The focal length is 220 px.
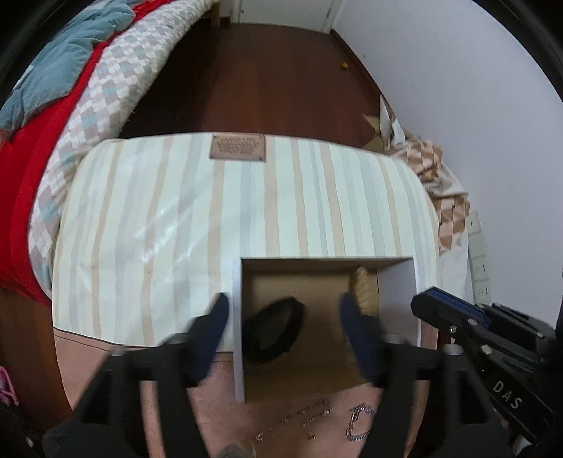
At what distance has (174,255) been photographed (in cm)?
21.5

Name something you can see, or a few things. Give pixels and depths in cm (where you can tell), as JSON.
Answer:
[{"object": "silver link chain", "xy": [359, 423]}, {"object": "black band", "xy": [274, 329]}, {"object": "beige twisted bracelet", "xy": [362, 285]}, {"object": "wall socket strip", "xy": [480, 261]}, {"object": "open white box", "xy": [238, 317], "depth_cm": 15.0}, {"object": "striped table", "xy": [211, 211], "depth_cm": 23.6}]

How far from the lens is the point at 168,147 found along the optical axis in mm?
245

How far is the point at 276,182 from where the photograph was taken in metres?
0.262

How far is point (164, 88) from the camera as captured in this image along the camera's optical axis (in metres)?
0.797

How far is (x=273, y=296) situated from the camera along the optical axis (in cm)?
22.4

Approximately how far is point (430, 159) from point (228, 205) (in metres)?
0.645

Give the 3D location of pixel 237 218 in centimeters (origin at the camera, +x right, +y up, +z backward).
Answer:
(-5.2, 2.4, -24.0)

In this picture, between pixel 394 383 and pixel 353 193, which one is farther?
pixel 353 193

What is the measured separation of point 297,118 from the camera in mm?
884

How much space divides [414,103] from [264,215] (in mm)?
1078

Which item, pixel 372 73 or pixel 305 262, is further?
pixel 372 73

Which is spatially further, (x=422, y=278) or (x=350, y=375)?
(x=422, y=278)

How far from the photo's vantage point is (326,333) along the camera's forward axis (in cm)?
22.5

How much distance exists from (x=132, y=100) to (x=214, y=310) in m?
0.468

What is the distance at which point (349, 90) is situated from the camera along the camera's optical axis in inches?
41.12

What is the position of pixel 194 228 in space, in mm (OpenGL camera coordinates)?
(-99, 12, -227)

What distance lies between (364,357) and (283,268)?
0.450ft
